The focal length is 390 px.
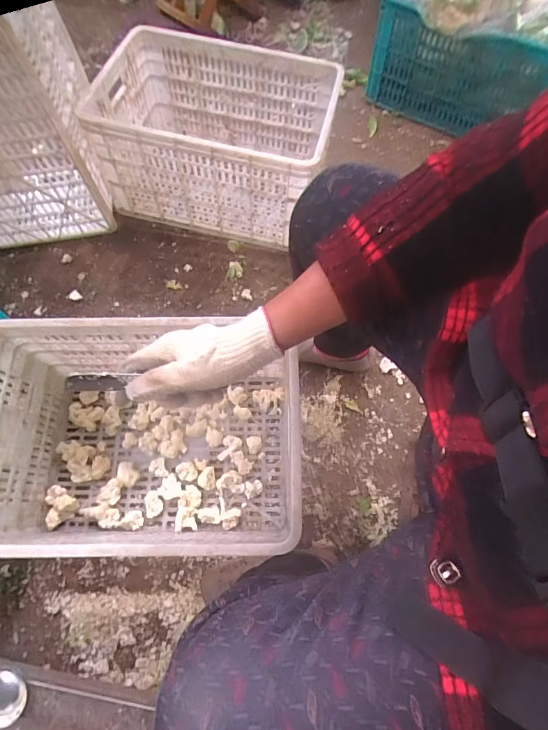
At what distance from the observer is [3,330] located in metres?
0.644

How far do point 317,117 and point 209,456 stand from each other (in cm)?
89.8

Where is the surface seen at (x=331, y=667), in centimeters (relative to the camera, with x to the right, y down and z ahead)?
(4.4, 23.4, 30.4)

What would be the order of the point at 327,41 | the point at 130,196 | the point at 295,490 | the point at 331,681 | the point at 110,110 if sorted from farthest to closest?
1. the point at 327,41
2. the point at 130,196
3. the point at 110,110
4. the point at 295,490
5. the point at 331,681

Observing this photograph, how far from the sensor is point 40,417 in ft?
2.504

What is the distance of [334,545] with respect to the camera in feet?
2.480

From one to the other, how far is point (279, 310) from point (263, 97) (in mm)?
955

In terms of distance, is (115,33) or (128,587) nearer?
(128,587)

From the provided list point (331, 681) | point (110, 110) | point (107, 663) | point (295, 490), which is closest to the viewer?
point (331, 681)

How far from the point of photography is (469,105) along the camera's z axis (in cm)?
105.7

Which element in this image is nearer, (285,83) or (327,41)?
(285,83)

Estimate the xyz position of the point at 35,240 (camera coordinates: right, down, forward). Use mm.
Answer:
(-621, -325, 1026)

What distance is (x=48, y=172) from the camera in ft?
2.822

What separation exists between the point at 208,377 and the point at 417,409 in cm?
62.3

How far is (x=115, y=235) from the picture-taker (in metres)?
1.051

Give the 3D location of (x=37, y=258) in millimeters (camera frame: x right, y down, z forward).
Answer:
(-620, -280, 1031)

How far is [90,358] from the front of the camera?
2.506 ft

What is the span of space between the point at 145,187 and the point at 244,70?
16.03 inches

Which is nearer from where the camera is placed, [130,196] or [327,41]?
[130,196]

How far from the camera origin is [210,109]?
1.114 meters

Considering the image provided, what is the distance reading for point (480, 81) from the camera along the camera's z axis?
3.299 ft

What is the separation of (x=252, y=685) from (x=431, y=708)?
132 mm

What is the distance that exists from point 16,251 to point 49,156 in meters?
0.321
